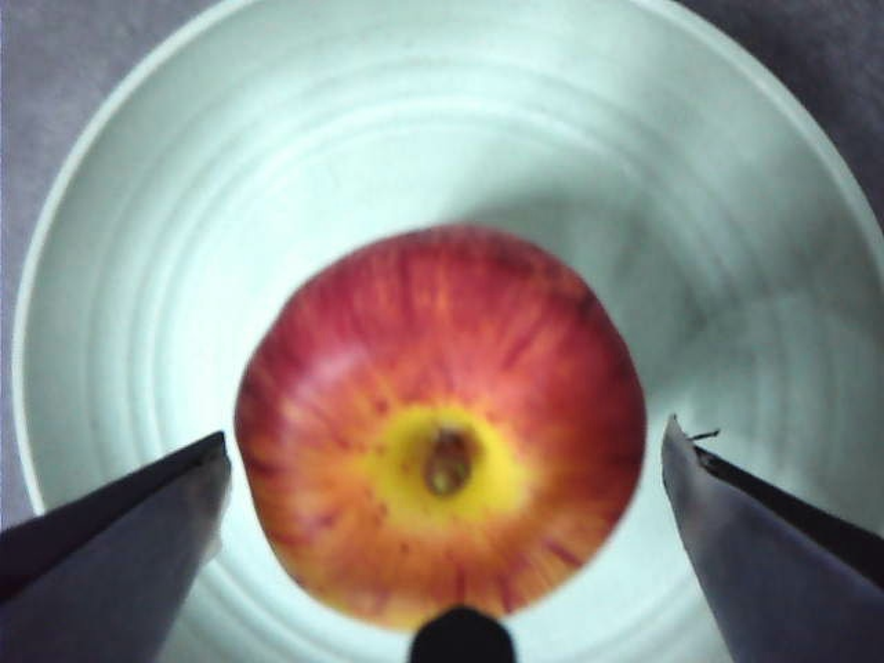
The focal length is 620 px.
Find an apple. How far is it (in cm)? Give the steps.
Pixel: (438, 456)
Opposite edges: (247, 479), (635, 375)
Size in the image = sqrt((635 - 247)**2 + (479 - 375)**2) = 402 px
Physical size ~ 6.3 cm
Distance = focal length * physical size / size in the image = 620 * 6.3 / 402 = 9.7 cm
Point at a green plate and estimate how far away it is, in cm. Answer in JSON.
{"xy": [167, 206], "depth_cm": 15.2}
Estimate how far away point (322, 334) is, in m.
0.091
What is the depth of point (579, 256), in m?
0.148
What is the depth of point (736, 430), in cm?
14.6
